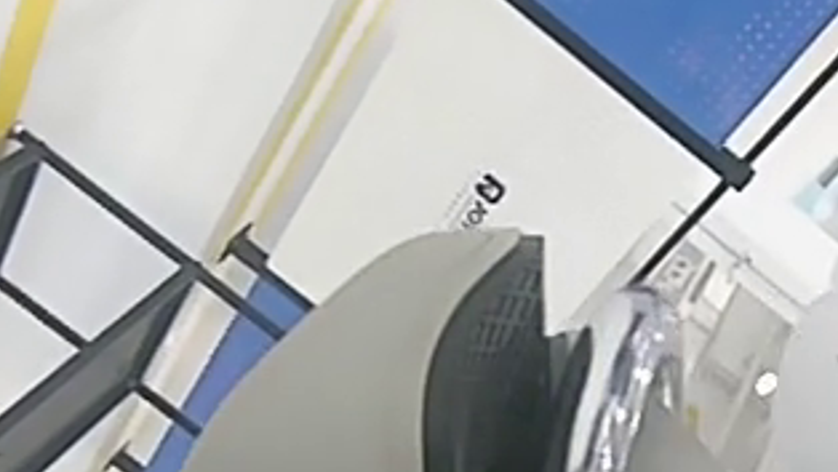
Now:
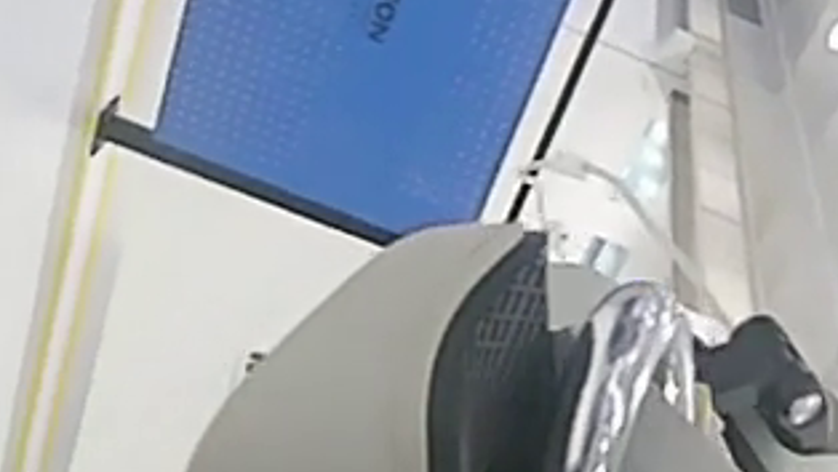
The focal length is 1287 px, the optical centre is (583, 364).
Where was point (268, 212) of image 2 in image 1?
[544, 42]
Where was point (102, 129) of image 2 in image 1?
out of view
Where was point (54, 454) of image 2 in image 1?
[277, 207]
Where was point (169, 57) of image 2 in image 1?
out of view
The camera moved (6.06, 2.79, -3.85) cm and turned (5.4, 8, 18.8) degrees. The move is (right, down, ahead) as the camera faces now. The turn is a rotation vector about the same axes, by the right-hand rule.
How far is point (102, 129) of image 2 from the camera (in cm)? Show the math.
Match in image 1: out of view, so can't triangulate
Estimated depth ≈ 342.8 cm
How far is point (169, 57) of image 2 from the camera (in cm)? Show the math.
Match in image 1: out of view, so can't triangulate
Estimated depth ≈ 335.5 cm
